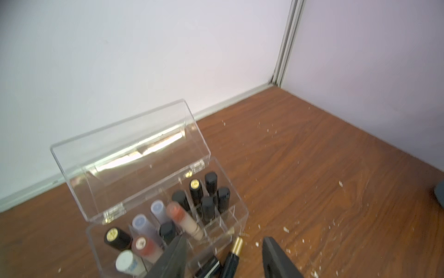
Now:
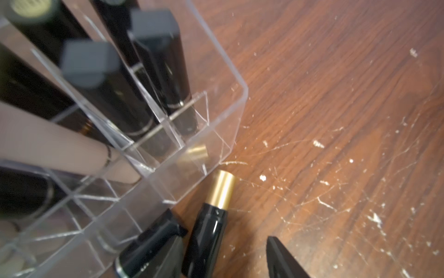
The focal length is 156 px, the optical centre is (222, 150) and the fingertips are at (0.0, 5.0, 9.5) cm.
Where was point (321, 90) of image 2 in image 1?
[289, 200]
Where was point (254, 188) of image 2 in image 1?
[252, 249]
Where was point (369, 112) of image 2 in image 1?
[314, 215]
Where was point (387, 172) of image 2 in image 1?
[323, 250]
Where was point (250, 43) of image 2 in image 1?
[254, 173]
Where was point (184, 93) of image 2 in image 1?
[227, 207]
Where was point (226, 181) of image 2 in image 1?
[239, 242]
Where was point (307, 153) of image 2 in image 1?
[280, 234]
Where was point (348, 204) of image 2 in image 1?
[300, 264]
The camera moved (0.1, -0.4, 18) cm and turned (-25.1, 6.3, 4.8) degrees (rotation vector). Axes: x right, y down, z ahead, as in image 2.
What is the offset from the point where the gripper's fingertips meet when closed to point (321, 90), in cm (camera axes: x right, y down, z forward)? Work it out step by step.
Match in image 1: (289, 200)
Lens distortion: small
Without the rotation = (289, 200) rotated by (25.1, -6.3, -4.8) degrees = (268, 125)
Parallax in x = 268 − 321 = -53 px
Pixels from centre = 268 − 222 = 46 px
Depth = (focal length × move right − pixels from centre × move ahead) / parallax = (156 × 0.1 − 46 × 18) / (-53) = (15.6 − 828) / (-53) = -812.4 / (-53) = 15.3 cm
Right of the camera ≈ 9.8 cm
Down from the camera ≈ -5.6 cm
From the fingertips = (right, down, depth) − fingertips = (9.8, -5.6, 15.3) − (0.0, 5.0, 9.5) = (9.8, -10.6, 5.8) cm
Would the fingertips close on that exact spot? no
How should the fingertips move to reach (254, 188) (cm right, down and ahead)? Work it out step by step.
Match in image 1: (252, 249)
Lens distortion: small, but non-square pixels can throw off triangulation
Depth by eye ≈ 12.4 cm
Right of the camera ≈ 2.6 cm
Down from the camera ≈ 2.8 cm
From the fingertips = (right, down, depth) − fingertips = (2.6, 2.8, 12.4) − (0.0, 5.0, 9.5) = (2.6, -2.2, 2.9) cm
Would the fingertips close on that exact spot? no
